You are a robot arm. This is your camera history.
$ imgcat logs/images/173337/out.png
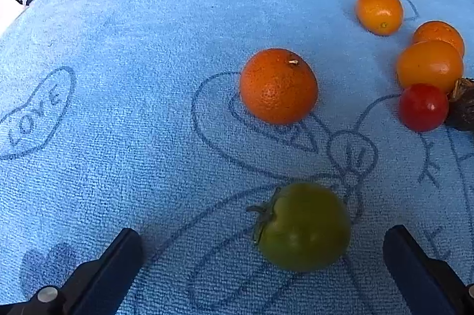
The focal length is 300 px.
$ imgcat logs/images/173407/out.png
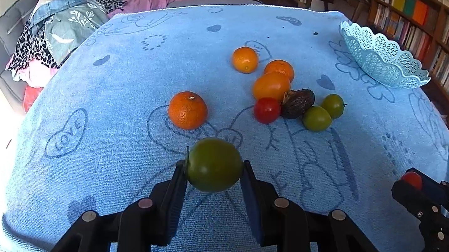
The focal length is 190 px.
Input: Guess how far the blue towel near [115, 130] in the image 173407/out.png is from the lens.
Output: In camera coordinates, the blue towel near [115, 130] in the image 173407/out.png has a depth of 0.19 meters.
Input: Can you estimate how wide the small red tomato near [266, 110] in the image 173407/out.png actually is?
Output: The small red tomato near [266, 110] in the image 173407/out.png measures 0.03 meters across.
